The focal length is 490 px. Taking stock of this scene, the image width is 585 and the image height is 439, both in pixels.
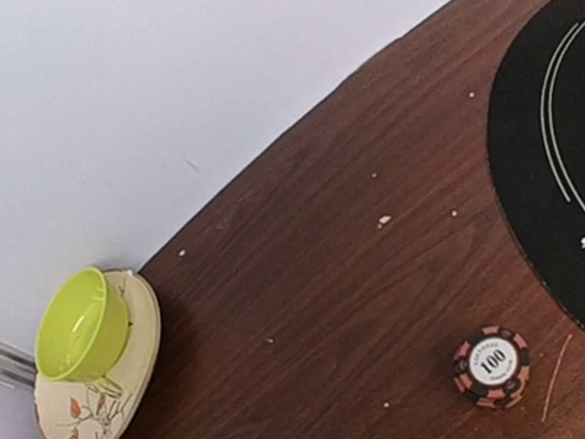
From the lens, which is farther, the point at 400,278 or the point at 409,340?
the point at 400,278

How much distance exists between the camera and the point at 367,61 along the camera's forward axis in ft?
1.63

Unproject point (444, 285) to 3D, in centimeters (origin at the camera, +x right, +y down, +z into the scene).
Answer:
(10.1, 4.4, 31.4)

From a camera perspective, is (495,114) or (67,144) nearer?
(495,114)

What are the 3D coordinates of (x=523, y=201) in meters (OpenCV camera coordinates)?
(0.158, -0.015, 0.313)

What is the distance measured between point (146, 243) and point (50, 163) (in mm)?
136

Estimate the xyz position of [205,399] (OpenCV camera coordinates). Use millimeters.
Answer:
(-72, 141, 371)

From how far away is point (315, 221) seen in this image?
409 mm

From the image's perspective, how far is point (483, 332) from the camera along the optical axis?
248 mm

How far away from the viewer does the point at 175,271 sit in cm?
47.5

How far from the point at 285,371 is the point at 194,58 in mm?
285

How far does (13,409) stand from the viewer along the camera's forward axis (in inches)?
18.25

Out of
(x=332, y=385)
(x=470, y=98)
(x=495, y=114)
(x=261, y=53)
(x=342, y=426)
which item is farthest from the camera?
(x=261, y=53)

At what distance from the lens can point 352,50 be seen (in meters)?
0.49

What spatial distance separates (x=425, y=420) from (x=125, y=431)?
0.28 meters

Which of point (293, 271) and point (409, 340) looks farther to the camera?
point (293, 271)

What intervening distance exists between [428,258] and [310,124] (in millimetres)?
211

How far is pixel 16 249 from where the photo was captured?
44.7 cm

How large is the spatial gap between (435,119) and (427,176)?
2.41 inches

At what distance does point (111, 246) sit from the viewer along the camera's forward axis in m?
0.49

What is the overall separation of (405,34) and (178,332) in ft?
1.24

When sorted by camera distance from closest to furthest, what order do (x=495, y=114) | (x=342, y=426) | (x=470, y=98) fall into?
1. (x=342, y=426)
2. (x=495, y=114)
3. (x=470, y=98)

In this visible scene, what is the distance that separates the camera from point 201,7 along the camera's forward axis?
1.338ft
